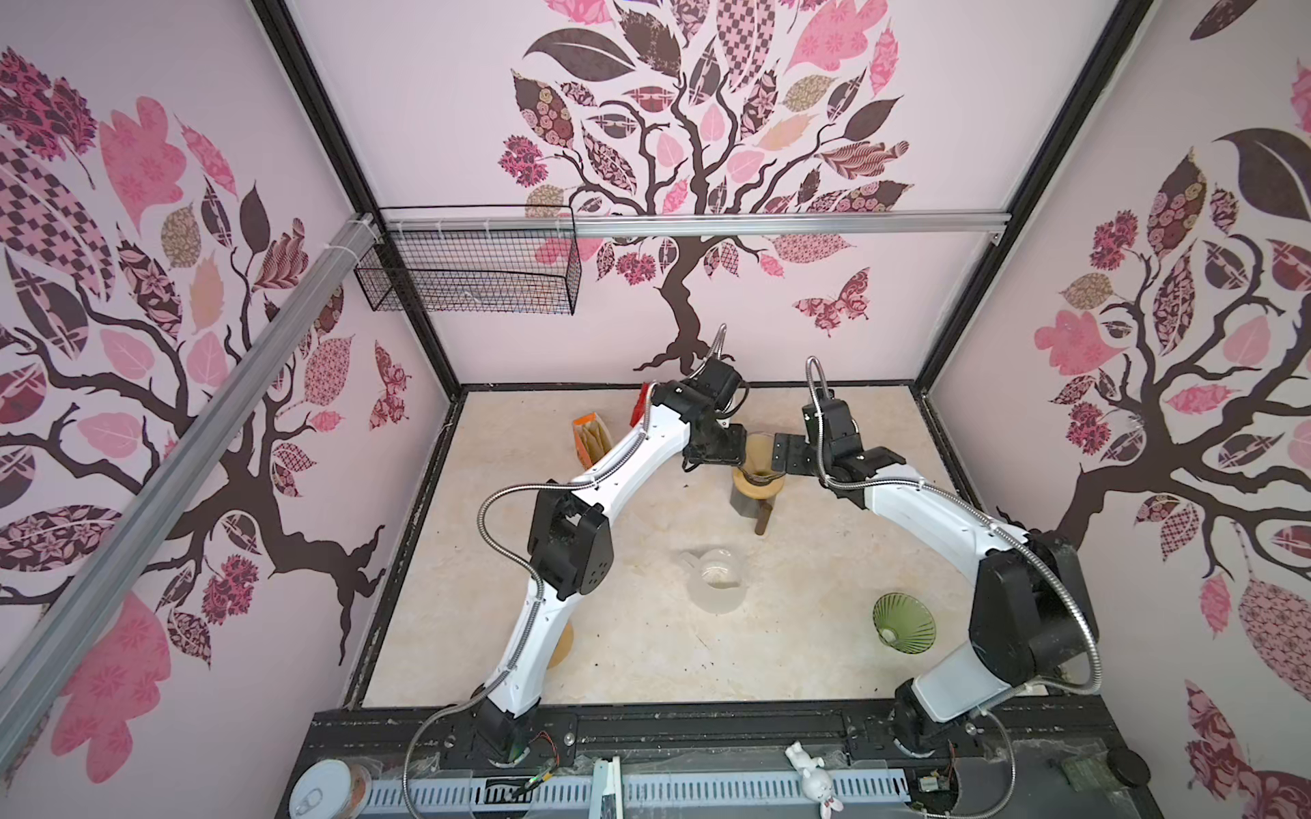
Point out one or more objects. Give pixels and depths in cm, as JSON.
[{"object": "frosted white glass pitcher", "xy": [717, 582], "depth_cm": 91.6}, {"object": "green glass dripper", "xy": [903, 622], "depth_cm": 84.4}, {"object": "black wire basket", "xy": [528, 252], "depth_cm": 95.4}]
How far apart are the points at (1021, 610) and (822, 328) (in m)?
0.834
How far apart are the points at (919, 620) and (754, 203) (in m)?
0.792
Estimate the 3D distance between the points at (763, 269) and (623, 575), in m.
0.687
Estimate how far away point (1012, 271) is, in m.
0.982
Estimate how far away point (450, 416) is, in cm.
123.3
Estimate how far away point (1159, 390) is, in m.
0.685
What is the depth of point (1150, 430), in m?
0.700
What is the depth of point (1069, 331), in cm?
83.2
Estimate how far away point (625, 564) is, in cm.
93.6
